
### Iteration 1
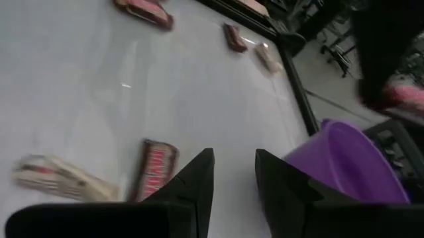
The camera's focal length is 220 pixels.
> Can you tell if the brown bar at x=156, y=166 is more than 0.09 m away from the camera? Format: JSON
{"answer": true}
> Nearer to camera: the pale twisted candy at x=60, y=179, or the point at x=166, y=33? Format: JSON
{"answer": "pale twisted candy at x=60, y=179"}

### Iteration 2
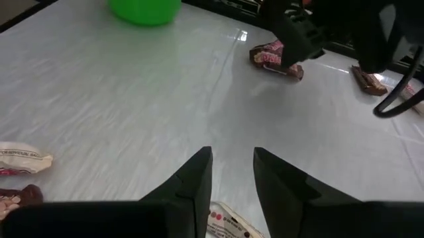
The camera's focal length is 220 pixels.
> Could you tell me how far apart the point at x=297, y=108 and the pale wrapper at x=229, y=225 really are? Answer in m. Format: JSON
{"answer_m": 0.208}
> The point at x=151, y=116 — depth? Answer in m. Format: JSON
{"answer_m": 0.249}
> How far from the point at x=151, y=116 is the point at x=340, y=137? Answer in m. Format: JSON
{"answer_m": 0.260}
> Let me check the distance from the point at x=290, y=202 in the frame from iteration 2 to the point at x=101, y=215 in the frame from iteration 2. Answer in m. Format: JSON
{"answer_m": 0.054}
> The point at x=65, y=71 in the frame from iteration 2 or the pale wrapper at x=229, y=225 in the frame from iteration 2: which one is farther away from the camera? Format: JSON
{"answer": "point at x=65, y=71 in the frame from iteration 2"}

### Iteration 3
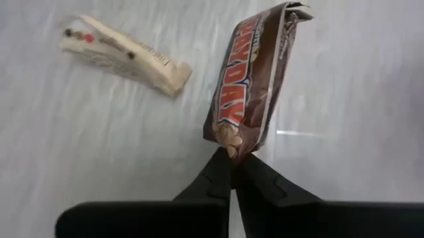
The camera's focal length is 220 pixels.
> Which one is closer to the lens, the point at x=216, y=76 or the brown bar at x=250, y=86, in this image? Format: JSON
{"answer": "brown bar at x=250, y=86"}

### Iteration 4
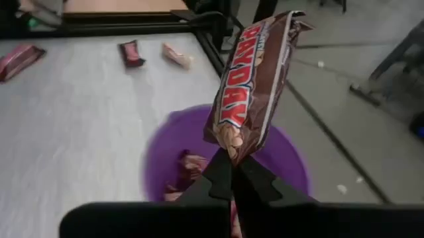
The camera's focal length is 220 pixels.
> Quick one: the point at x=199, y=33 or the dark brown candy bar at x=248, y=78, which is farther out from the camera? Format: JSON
{"answer": "point at x=199, y=33"}
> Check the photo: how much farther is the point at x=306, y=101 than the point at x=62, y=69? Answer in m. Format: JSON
{"answer_m": 1.400}
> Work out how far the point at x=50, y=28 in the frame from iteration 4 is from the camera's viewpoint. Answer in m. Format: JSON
{"answer_m": 0.424}
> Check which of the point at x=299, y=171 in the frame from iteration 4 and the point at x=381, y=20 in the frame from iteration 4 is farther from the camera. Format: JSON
{"answer": "point at x=381, y=20 in the frame from iteration 4"}
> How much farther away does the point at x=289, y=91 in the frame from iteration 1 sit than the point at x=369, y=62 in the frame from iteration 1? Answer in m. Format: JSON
{"answer_m": 0.315}
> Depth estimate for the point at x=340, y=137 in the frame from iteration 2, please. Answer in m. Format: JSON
{"answer_m": 0.305}
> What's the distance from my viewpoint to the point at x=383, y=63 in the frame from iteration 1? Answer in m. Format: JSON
{"answer_m": 0.172}
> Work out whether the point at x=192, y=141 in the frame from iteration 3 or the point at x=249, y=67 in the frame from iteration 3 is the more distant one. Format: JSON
{"answer": "point at x=192, y=141 in the frame from iteration 3"}
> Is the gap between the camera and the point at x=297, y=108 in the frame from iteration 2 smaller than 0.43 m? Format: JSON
{"answer": true}
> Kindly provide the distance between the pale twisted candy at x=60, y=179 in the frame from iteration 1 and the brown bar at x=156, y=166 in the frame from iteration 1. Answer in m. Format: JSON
{"answer_m": 0.075}
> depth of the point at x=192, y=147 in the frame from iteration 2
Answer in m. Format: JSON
{"answer_m": 0.237}
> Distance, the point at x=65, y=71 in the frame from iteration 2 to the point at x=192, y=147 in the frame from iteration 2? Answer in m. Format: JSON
{"answer_m": 0.180}
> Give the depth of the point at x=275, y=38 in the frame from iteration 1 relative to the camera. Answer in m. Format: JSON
{"answer_m": 0.568}
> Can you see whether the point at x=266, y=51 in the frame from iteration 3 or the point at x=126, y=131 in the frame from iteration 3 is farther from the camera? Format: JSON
{"answer": "point at x=126, y=131 in the frame from iteration 3"}
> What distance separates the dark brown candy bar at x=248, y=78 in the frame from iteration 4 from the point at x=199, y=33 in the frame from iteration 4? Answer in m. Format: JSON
{"answer_m": 0.459}
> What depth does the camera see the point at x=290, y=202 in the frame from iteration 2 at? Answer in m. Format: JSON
{"answer_m": 0.066}
